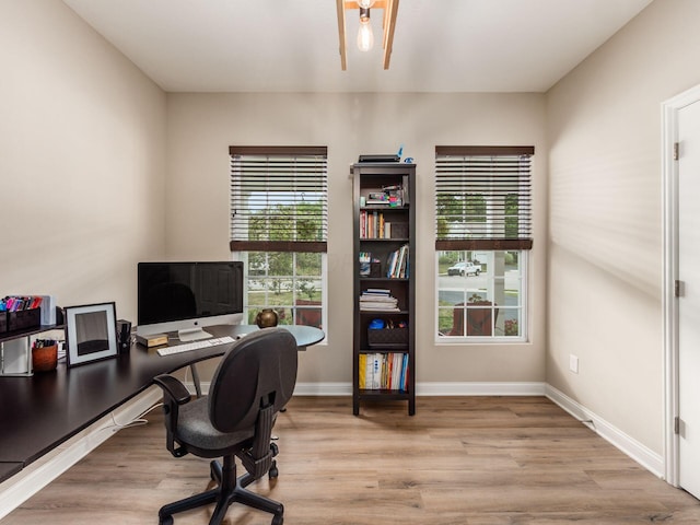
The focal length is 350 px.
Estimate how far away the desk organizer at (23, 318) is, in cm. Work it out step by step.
Edges: (6, 322), (41, 318)
Real span ≈ 16.2 cm
Span in the image = sqrt((41 - 6)^2 + (322 - 318)^2) = 35 px
Distance = focal length * real span / span in the image = 350 * 16.2 / 35 = 162.0 cm
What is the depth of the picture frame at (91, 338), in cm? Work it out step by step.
Edges: (90, 304), (90, 363)
Real span ≈ 31.3 cm
Span in the image = 363 - 304 = 59 px
Distance = focal length * real span / span in the image = 350 * 31.3 / 59 = 185.7 cm
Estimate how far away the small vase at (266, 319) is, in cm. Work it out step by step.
Edges: (255, 318), (278, 318)
Real span ≈ 19.3 cm
Span in the image = 278 - 255 = 23 px
Distance = focal length * real span / span in the image = 350 * 19.3 / 23 = 293.7 cm
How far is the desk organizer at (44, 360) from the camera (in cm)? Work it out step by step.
Edges: (45, 346), (45, 372)
Real span ≈ 12.6 cm
Span in the image = 372 - 346 = 26 px
Distance = focal length * real span / span in the image = 350 * 12.6 / 26 = 169.6 cm
